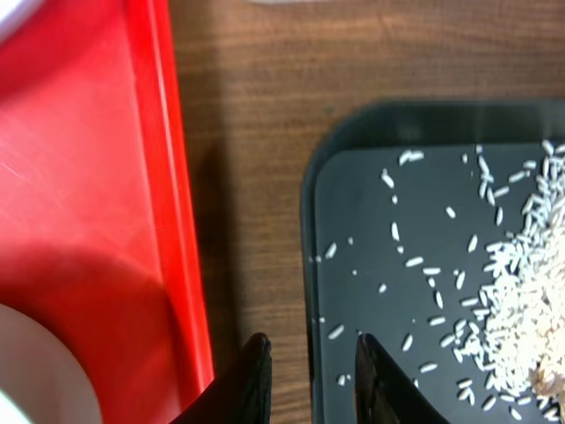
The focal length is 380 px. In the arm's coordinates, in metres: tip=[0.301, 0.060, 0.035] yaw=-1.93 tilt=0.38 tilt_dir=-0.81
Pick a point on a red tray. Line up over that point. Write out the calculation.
Red tray: at (46, 212)
Where the gripper would land: (292, 298)
Error right in the image ~ -0.079 m
Error up in the image ~ 0.031 m
Image right, in the arm's axes = (cos(yaw), sin(yaw)) = (cos(-1.93), sin(-1.93)) = (-0.352, -0.936)
Image up, in the arm's axes = (-sin(yaw), cos(yaw)) = (0.936, -0.352)
Move = error right * image right + error up * image up = -0.079 * (-0.352, -0.936) + 0.031 * (0.936, -0.352) = (0.057, 0.063) m
Target = tip + move = (0.301, 0.060) + (0.057, 0.063) = (0.358, 0.123) m
Distance to move = sqrt(0.057**2 + 0.063**2) = 0.085 m
Lined up already (within 0.02 m)? 0.085 >= 0.02, so no
